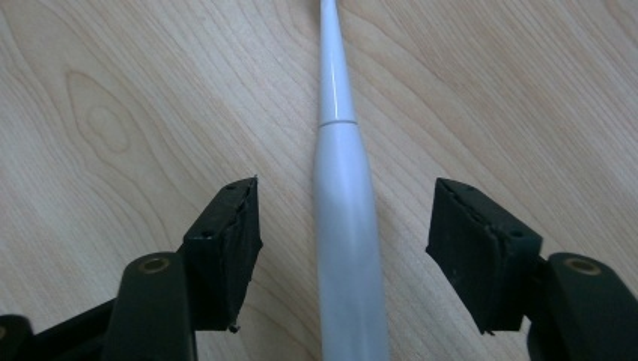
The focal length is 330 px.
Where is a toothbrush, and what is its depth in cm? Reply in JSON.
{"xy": [348, 259], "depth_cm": 11.9}
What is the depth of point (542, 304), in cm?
6.6
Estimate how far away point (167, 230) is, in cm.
13.9
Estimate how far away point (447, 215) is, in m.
0.091
